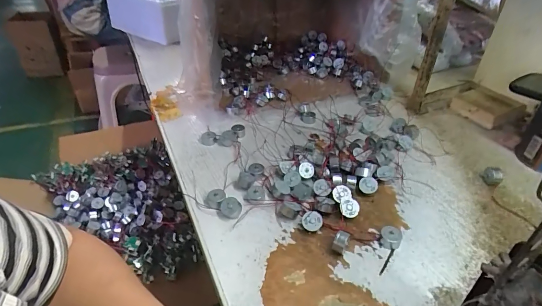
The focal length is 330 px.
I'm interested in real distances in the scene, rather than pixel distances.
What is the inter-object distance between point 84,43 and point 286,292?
241.4cm

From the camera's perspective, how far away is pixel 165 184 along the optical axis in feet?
2.475

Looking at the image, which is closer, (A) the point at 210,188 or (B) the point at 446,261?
(B) the point at 446,261

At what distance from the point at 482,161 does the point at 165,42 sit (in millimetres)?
841

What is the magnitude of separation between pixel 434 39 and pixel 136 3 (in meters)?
0.867

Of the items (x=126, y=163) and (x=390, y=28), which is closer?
(x=390, y=28)

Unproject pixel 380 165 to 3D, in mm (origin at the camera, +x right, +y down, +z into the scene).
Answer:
(156, 17, 467)

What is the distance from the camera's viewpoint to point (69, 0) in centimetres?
212.4

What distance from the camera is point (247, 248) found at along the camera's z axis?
1.213 feet

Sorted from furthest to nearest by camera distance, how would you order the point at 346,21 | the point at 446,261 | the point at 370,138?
the point at 346,21 → the point at 370,138 → the point at 446,261

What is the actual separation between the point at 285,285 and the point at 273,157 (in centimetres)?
18.7

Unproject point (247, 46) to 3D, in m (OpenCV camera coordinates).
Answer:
(-0.054, -0.244, 0.749)

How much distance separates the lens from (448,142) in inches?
20.83

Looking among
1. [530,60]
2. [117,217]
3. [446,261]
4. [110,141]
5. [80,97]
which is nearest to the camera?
[446,261]

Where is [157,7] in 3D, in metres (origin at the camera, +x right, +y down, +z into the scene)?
(-0.324, -0.413, 0.927)

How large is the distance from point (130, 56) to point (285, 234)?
1446 mm

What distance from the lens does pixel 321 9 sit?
0.675 m

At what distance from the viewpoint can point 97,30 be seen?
83.64 inches

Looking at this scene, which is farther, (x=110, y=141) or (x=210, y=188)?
(x=110, y=141)

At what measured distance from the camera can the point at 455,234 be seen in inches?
15.32

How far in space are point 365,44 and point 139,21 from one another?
2.428 feet

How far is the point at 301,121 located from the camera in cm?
60.0

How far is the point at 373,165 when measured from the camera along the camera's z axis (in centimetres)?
46.1
